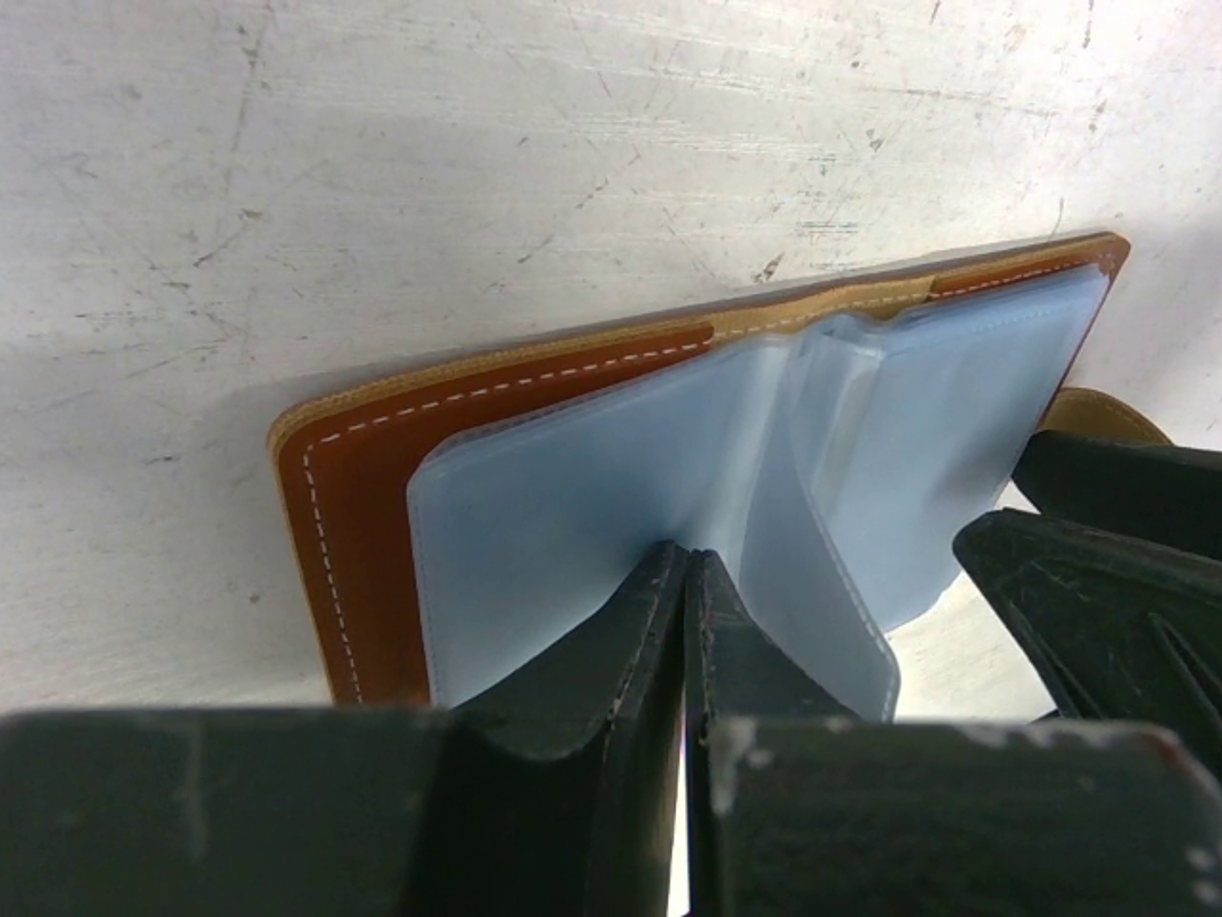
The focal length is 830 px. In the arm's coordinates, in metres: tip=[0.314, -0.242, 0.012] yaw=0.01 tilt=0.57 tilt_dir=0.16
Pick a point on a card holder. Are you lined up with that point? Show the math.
Card holder: pixel (804, 453)
Going straight down, the gripper lands at: (671, 543)
Error right in the image ≈ 0.022 m
Error up in the image ≈ 0.019 m
Image right, in the arm's axes = (cos(yaw), sin(yaw)) = (cos(0.01), sin(0.01)) = (1.000, 0.010)
Image up, in the arm's axes = (-sin(yaw), cos(yaw)) = (-0.010, 1.000)
Move = error right * image right + error up * image up = 0.022 * (1.000, 0.010) + 0.019 * (-0.010, 1.000) = (0.022, 0.019) m
Goal = tip + move = (0.314, -0.242) + (0.022, 0.019) = (0.336, -0.223) m
Length of the move = sqrt(0.022^2 + 0.019^2) = 0.029 m
Lined up (within 0.02 m)? 0.029 >= 0.02, so no
